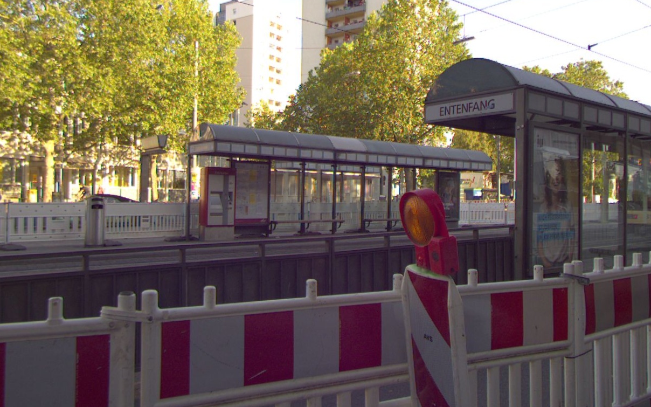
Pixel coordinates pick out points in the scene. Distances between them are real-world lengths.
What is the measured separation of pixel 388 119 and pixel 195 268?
3761 centimetres

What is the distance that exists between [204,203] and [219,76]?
2738 centimetres

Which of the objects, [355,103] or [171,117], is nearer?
[171,117]

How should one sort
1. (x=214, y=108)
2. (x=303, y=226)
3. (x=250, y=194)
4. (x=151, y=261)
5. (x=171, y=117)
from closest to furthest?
(x=151, y=261), (x=250, y=194), (x=303, y=226), (x=171, y=117), (x=214, y=108)

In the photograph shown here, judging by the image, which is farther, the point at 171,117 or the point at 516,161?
the point at 171,117

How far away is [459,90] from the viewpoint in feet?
23.8

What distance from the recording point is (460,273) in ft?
19.7

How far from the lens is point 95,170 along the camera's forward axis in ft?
150

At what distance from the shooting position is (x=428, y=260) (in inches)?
224

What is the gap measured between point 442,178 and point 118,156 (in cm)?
3549

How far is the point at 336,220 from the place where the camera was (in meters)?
17.8

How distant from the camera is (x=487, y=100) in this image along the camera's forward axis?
6909 millimetres

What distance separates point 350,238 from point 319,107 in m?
36.8

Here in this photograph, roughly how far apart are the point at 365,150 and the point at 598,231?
676 cm

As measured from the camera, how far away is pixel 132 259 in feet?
35.8

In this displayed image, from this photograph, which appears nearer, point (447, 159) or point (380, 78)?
point (447, 159)

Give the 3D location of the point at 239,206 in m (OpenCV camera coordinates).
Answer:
(-2.54, 0.08, 15.62)

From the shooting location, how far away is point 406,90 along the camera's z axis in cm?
4255

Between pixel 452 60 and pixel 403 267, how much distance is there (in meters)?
3.31

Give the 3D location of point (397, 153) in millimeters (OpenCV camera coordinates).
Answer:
(2378, -1587, 17585)

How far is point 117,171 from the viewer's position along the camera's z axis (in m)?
50.7

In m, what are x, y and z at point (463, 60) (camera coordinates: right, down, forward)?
(1.88, -1.88, 7.23)

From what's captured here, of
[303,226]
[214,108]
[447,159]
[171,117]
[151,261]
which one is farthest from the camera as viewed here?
[214,108]
